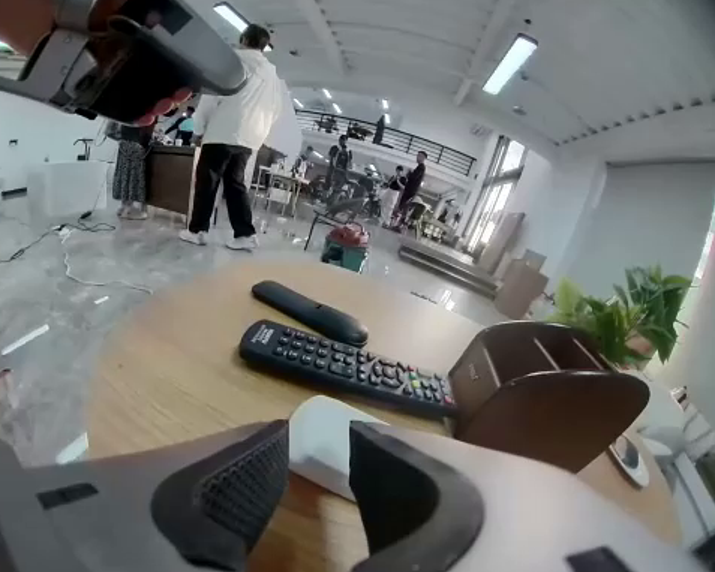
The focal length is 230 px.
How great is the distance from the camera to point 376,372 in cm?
18.0

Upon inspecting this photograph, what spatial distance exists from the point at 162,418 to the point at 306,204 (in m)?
4.33

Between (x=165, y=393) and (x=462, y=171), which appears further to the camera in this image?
(x=462, y=171)

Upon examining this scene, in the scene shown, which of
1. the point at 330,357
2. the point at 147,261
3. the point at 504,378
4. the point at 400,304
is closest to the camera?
the point at 330,357

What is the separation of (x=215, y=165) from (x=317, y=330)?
1861 millimetres

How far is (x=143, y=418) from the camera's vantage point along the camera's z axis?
0.08m

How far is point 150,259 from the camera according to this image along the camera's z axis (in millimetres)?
1061

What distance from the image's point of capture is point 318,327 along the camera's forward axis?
241 mm

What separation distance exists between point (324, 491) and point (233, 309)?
19.4 cm

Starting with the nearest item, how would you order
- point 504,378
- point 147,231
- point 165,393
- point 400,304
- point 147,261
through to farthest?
point 165,393, point 504,378, point 400,304, point 147,261, point 147,231

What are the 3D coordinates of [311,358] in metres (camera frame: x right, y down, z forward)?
(-0.035, 0.056, 0.165)

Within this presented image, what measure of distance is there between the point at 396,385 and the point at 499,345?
0.13m

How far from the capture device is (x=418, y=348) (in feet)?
0.96

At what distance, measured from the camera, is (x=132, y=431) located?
7.2cm

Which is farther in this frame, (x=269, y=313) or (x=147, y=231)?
(x=147, y=231)

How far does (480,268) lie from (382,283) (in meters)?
4.43

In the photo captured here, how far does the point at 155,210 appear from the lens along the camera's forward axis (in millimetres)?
1990

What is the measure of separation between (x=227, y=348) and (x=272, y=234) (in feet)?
8.19

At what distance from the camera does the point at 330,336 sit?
0.24 m

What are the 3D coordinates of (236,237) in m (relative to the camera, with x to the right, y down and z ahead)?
(-1.010, -0.435, 1.734)

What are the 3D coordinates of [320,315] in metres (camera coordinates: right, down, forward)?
(-0.041, 0.033, 0.249)

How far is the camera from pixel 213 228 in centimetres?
200.2
